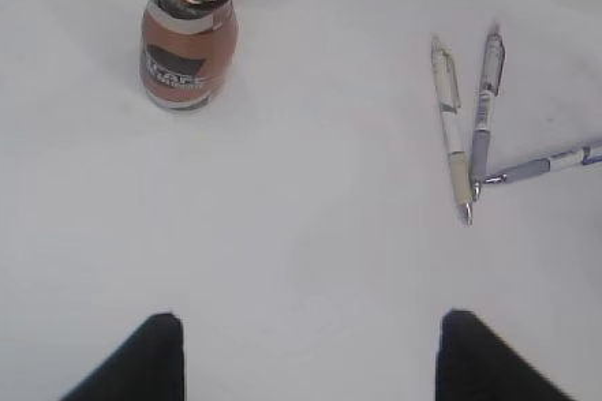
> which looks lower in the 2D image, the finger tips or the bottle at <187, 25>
the finger tips
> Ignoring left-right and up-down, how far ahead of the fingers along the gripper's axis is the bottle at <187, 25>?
about 267 millimetres
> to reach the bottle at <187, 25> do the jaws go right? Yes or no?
no
